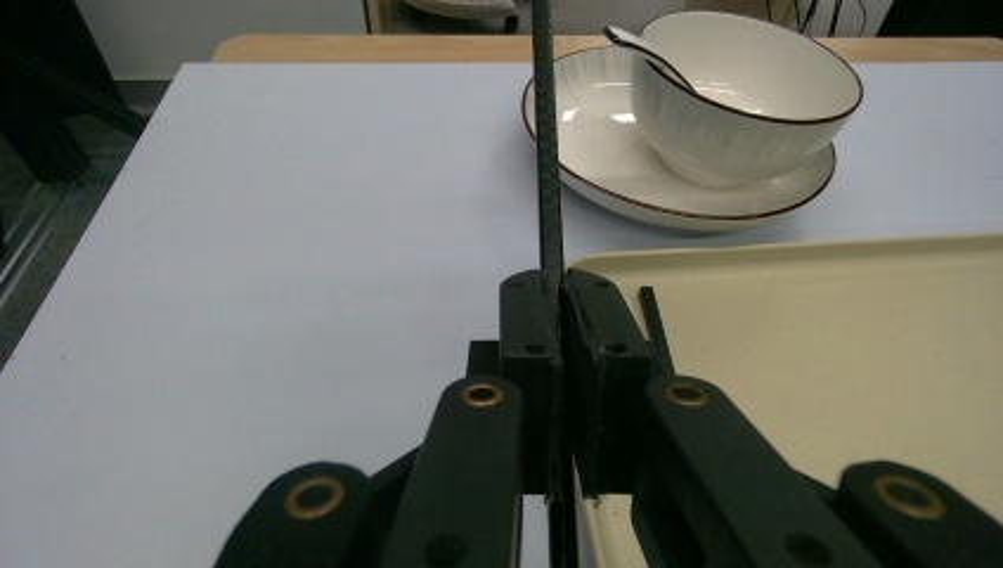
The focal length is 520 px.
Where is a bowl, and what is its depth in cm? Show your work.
Position in the image: (732, 133)
Edge pixels: (632, 99), (859, 99)
Size in the image = 859 − 632 = 227 px
Physical size ≈ 11.0 cm
Depth = focal length × physical size ÷ size in the image = 520 × 11.0 ÷ 227 = 25.2 cm
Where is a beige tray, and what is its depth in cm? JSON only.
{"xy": [840, 332], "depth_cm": 24.1}
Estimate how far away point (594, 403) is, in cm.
7.6
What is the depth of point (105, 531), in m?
0.17
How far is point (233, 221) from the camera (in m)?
0.27
